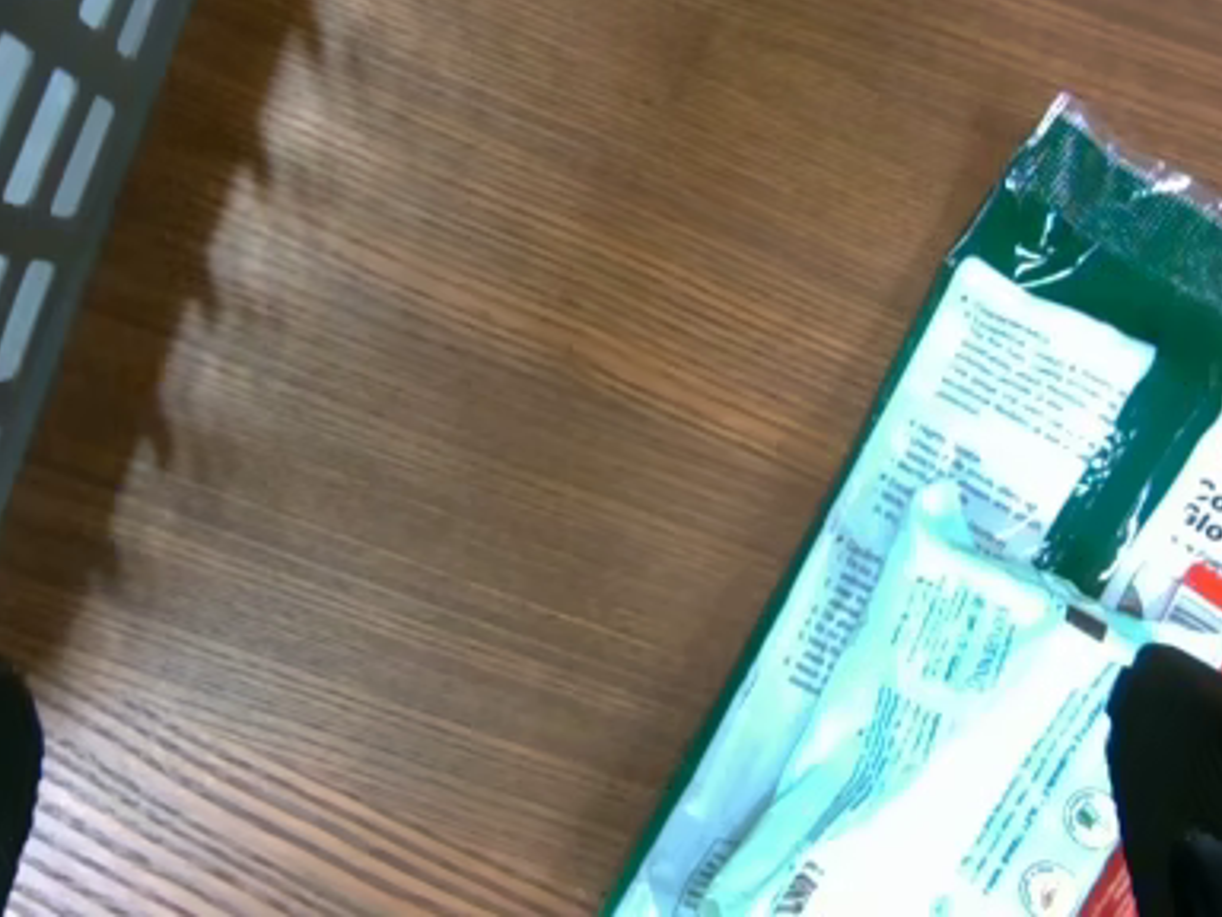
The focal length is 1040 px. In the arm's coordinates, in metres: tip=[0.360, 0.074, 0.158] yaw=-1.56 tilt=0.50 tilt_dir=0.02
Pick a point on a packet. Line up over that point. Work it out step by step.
Packet: pixel (1191, 418)
Where the gripper would land: (574, 506)
Error right in the picture ≈ 0.152 m
Error up in the picture ≈ 0.023 m
Picture right, in the arm's axes = (cos(yaw), sin(yaw)) = (cos(-1.56), sin(-1.56)) = (0.011, -1.000)
Picture up, in the arm's axes = (-sin(yaw), cos(yaw)) = (1.000, 0.011)
Move = error right × picture right + error up × picture up = 0.152 × (0.011, -1.000) + 0.023 × (1.000, 0.011) = (0.025, -0.152) m
New position = tip + move = (0.360, 0.074) + (0.025, -0.152) = (0.385, -0.078) m
Distance to move = √(0.025² + (-0.152)²) = 0.154 m
Lined up already (within 0.02 m)? 0.154 ≥ 0.02, so no
